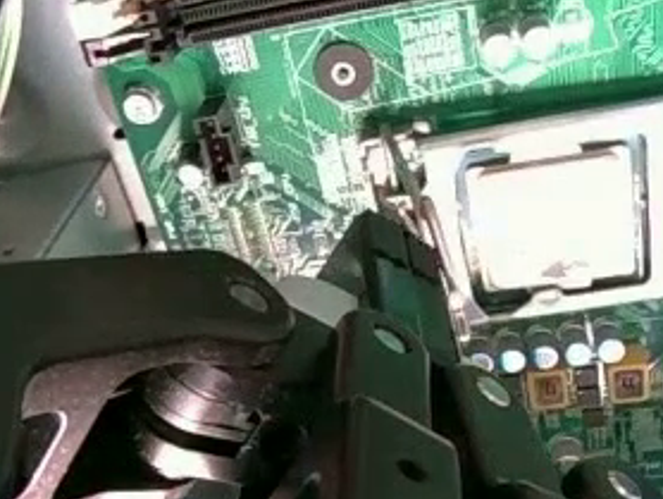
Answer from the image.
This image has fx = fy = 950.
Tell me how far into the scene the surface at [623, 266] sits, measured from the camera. Roughly 20.4cm.
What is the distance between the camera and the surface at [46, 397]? Roughly 9.0cm.
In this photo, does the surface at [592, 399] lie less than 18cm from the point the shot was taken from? No.
